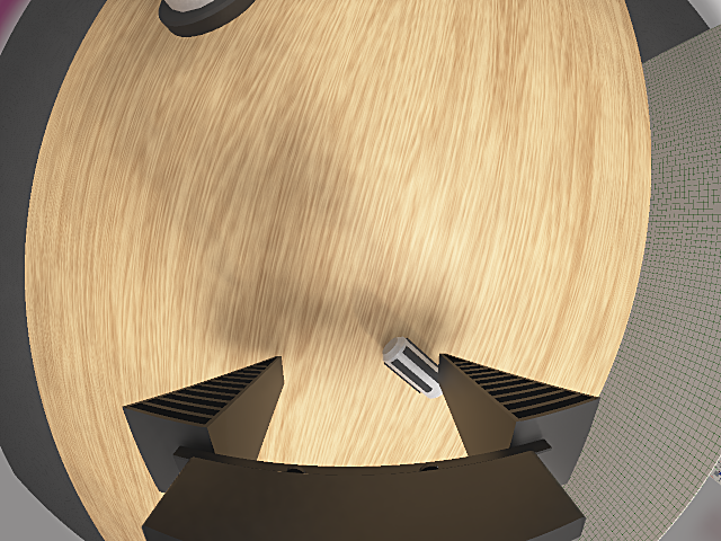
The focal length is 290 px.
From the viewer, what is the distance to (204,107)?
0.515 feet

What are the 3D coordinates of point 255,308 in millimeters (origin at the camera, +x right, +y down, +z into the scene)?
(-66, 24, 173)

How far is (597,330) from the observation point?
0.594ft

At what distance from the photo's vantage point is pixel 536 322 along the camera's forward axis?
17.8 centimetres

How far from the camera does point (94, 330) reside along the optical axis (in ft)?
0.57

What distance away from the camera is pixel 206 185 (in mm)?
164

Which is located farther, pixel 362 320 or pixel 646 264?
pixel 646 264

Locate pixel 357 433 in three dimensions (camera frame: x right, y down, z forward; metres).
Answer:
(-0.002, 0.116, 0.185)

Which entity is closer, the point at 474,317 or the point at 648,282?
the point at 474,317

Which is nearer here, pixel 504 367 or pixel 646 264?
pixel 504 367

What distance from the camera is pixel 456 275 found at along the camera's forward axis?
173 millimetres

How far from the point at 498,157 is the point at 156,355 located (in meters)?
0.28

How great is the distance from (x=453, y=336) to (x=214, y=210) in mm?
173

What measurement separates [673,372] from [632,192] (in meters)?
0.42

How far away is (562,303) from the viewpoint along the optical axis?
17.7 centimetres

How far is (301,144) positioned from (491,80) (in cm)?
14.0

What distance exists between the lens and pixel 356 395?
0.18m

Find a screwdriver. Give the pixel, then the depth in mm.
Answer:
(412, 366), 159 mm
